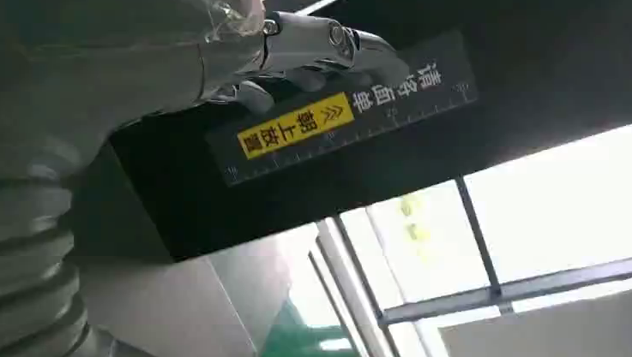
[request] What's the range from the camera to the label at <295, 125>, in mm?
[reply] 295 mm
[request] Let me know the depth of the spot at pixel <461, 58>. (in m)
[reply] 0.253 m
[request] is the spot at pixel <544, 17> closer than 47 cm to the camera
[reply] yep
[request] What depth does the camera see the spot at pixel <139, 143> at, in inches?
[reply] 13.3 in
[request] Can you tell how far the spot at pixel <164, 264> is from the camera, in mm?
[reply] 356 mm
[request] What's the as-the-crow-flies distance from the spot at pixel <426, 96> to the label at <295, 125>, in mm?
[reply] 101 mm
